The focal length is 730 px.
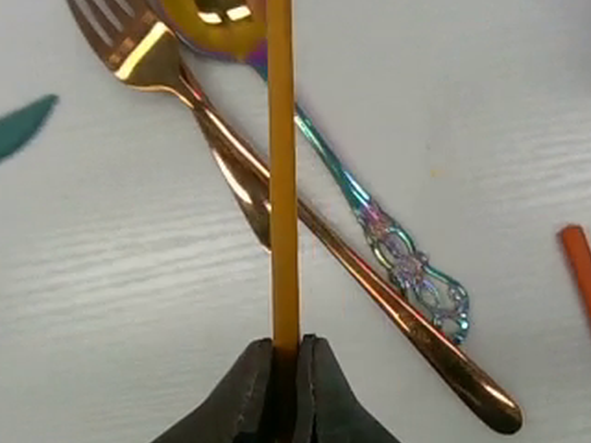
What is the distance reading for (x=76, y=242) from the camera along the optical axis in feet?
0.833

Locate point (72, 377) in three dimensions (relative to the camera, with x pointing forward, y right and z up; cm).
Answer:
(25.1, -7.7, -5.4)

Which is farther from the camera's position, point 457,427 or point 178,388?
point 178,388

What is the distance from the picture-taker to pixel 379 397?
0.742ft

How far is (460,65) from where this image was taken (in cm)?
22.7

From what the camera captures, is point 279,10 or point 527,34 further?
point 527,34

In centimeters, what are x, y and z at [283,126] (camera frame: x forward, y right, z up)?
(14.7, -0.2, 1.9)

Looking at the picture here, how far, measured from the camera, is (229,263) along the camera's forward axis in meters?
0.241

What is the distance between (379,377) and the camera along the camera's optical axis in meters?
0.227

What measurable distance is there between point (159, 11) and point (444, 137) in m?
0.099

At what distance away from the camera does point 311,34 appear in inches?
9.40

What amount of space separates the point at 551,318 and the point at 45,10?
0.200m

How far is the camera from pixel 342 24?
237mm

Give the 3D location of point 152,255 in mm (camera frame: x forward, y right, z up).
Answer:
(247, -48, -12)

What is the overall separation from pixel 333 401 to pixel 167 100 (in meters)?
0.165

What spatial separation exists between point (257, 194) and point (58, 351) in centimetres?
9.0

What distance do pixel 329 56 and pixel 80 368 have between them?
0.135 metres

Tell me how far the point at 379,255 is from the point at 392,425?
0.053m

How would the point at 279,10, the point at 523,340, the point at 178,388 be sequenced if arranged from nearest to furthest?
the point at 279,10 → the point at 523,340 → the point at 178,388

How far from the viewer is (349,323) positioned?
0.755 feet

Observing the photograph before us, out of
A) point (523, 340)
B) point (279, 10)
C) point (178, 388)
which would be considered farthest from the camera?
point (178, 388)

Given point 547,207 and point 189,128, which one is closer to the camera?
point 547,207

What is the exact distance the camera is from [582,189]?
21.7cm
